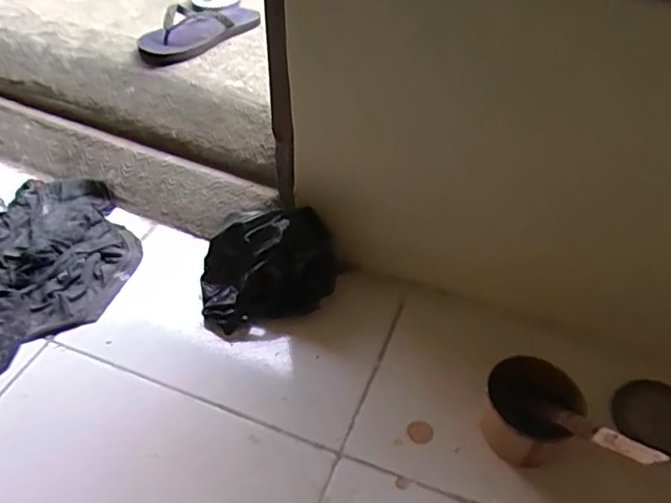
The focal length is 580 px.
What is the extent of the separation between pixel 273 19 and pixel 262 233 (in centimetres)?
26.5

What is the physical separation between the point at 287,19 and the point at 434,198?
0.977 feet

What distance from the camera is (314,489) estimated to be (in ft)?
2.013

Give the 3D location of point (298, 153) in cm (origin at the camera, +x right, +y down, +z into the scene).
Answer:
(-4.9, -13.0, 77.1)

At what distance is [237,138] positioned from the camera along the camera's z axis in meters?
0.861

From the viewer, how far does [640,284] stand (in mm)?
743

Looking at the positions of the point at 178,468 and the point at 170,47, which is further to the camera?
the point at 170,47

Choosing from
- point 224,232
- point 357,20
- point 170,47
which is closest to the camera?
point 357,20

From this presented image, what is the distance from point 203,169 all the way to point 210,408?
0.377m

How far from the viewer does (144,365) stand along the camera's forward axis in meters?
0.714

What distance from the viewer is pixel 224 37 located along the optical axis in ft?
3.272

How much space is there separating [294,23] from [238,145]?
277 millimetres

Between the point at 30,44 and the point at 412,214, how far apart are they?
74.9cm

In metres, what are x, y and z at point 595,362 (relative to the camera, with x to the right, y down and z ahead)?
(0.339, 0.145, 0.754)

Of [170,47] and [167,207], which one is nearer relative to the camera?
[167,207]

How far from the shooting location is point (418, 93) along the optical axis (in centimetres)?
70.1

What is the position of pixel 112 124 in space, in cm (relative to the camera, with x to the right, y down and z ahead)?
(-36.0, -20.5, 93.5)

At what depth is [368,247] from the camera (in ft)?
2.666

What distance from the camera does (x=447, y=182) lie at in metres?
0.760

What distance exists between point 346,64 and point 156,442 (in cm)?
48.7

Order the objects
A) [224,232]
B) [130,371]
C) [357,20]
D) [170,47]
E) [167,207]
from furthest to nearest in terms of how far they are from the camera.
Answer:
[170,47]
[167,207]
[224,232]
[130,371]
[357,20]

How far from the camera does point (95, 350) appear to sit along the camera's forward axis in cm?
72.3
